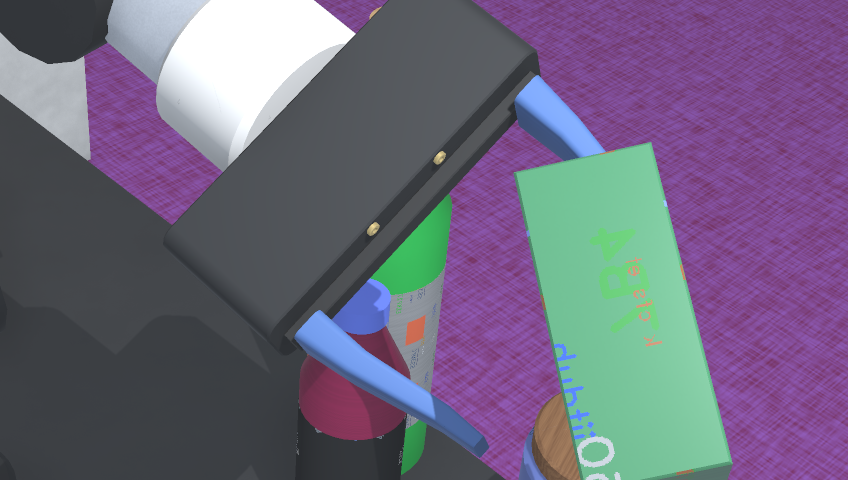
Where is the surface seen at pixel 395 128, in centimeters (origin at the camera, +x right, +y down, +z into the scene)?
(-1.0, -3.9, 52.6)

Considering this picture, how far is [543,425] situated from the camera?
2.559ft

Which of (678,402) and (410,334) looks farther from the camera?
(410,334)

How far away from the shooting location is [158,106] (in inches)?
21.62

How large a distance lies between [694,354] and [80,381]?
63.2 centimetres

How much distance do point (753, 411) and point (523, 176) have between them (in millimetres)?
1787

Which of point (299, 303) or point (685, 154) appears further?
point (685, 154)

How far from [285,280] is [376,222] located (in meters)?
0.037

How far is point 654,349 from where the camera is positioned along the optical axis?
41.8 cm

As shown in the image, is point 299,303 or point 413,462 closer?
point 299,303

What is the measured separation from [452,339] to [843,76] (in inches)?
44.12

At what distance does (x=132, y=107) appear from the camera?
262.1 cm

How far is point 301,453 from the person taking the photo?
828mm

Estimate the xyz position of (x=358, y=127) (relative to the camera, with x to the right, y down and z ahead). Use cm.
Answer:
(-2.3, -3.9, 52.8)

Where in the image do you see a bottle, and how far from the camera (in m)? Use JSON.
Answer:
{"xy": [347, 413], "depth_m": 0.787}

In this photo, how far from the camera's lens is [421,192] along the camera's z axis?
1.740 feet

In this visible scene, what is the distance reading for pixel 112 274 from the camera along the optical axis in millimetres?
1057

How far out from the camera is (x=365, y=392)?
2.576ft
